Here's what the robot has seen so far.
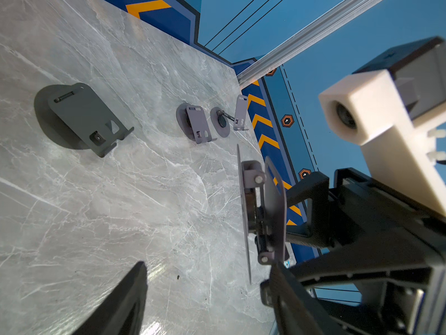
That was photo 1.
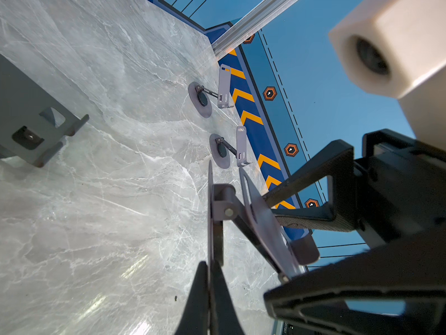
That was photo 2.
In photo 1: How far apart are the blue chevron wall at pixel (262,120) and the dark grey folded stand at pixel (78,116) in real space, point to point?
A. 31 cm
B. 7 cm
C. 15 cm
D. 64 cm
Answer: D
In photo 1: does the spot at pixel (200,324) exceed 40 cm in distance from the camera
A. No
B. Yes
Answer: A
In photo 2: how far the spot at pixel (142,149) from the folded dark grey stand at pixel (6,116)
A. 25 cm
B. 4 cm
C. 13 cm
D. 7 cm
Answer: C
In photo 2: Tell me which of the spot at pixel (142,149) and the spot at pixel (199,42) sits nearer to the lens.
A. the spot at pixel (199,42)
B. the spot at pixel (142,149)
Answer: B
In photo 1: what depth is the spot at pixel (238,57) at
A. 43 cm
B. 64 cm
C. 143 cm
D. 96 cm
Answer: B
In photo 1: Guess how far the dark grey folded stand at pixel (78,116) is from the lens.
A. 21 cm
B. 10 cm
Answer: A
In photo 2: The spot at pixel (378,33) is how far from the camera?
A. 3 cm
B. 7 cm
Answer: B
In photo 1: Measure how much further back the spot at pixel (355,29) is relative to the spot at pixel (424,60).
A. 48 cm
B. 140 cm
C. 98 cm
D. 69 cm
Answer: A
